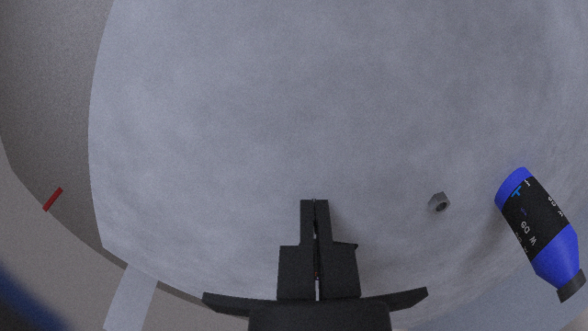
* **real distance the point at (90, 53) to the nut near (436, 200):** 1.667 m
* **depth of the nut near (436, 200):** 0.134 m
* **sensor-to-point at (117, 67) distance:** 0.087 m
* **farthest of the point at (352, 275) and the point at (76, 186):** the point at (76, 186)
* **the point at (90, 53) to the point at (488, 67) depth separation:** 0.662 m
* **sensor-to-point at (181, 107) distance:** 0.105 m
